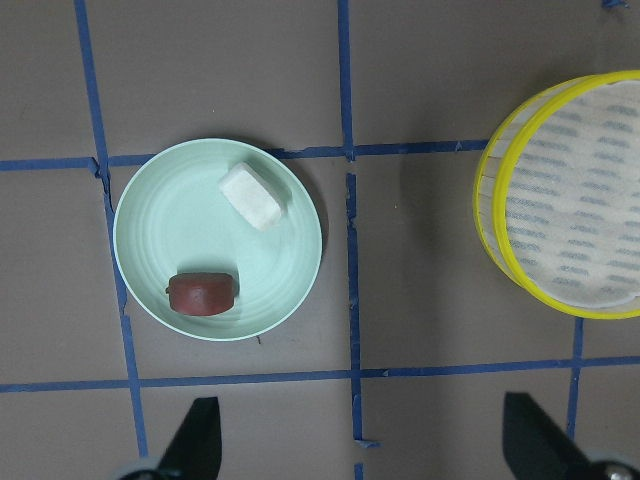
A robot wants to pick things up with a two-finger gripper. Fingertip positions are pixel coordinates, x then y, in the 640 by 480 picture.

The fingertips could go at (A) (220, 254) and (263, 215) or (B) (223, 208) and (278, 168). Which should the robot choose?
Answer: B

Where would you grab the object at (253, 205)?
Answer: [[233, 213], [279, 175]]

